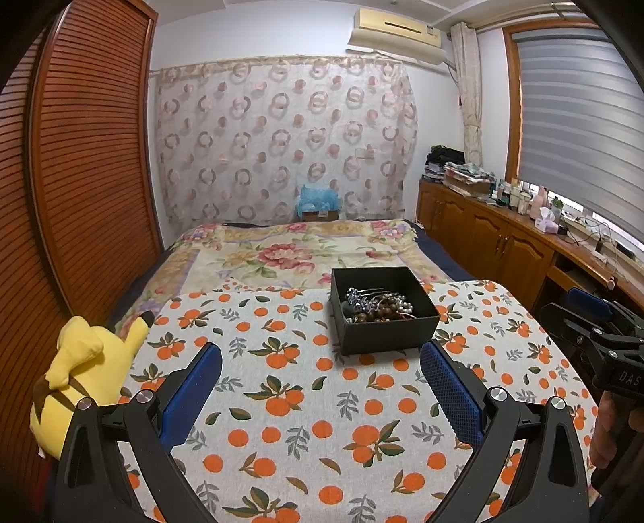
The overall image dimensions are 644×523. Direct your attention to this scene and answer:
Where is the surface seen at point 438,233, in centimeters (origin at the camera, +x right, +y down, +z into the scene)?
(102.5, -35.7, 198.0)

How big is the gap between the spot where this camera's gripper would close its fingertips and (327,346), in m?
0.20

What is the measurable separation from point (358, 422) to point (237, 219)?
2.12 metres

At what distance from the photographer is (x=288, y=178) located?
6.564 feet

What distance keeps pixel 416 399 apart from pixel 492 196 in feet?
6.11

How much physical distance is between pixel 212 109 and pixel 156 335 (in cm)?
202.1

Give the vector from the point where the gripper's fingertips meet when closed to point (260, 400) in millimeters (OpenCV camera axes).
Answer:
(-69, 107, 115)

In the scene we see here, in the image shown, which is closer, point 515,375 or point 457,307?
point 515,375

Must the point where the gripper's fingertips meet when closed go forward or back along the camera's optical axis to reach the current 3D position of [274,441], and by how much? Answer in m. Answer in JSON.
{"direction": "forward", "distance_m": 0.073}

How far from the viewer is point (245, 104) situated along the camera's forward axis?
1605 millimetres

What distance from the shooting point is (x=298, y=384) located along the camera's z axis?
0.877 ft

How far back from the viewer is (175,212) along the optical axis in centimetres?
193.5

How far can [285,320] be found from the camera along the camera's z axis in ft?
1.20

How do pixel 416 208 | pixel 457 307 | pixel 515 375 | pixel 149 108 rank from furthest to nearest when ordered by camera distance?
pixel 416 208, pixel 149 108, pixel 457 307, pixel 515 375

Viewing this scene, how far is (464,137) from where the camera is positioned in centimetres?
171.1

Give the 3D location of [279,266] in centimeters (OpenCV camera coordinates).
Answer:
(-18.8, -3.4, 108.5)

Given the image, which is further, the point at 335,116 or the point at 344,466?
the point at 335,116

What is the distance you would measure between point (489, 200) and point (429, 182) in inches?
27.46

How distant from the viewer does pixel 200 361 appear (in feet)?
0.29

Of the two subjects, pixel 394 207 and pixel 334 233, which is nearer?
pixel 334 233

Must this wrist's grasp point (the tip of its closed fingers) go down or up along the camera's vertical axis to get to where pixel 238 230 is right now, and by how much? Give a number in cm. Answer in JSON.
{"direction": "up", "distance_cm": 29.4}

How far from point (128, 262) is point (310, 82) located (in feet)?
6.10

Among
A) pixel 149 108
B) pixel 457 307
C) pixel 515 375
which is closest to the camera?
pixel 515 375

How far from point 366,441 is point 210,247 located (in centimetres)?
122.3

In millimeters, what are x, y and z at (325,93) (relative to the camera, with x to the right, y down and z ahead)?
(34, -1495, 1663)

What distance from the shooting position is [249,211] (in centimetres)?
207.5

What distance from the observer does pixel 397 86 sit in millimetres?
1651
